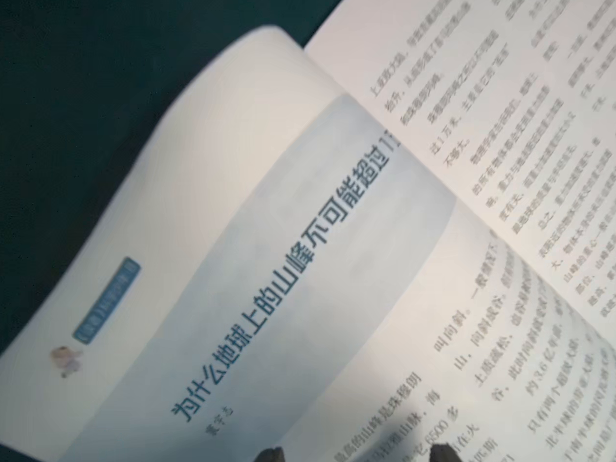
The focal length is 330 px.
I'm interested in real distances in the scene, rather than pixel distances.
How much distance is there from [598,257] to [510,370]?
0.07m

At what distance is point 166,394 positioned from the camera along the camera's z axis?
106mm

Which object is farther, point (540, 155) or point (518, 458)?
point (540, 155)

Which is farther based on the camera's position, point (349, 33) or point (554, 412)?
point (349, 33)

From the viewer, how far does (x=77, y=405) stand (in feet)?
0.36

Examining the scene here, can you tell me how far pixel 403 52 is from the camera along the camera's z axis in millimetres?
127

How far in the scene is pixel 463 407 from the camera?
9.8 cm

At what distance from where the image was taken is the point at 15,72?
0.14 meters

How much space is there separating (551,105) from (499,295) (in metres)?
0.08

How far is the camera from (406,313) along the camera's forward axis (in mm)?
98

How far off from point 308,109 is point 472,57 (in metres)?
0.08

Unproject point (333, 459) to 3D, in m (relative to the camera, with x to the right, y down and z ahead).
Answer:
(0.009, 0.070, 0.103)

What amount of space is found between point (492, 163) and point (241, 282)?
10.5 cm

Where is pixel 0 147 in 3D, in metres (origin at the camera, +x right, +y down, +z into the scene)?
(-0.105, -0.027, 0.135)

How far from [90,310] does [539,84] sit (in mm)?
180

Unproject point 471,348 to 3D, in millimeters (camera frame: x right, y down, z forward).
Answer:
(54, 36, 98)

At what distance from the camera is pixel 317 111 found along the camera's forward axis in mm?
101

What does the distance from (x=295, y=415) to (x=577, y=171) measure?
0.14 meters

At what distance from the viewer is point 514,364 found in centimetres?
9.8

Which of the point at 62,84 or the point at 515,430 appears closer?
the point at 515,430

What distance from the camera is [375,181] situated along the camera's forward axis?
0.10 m
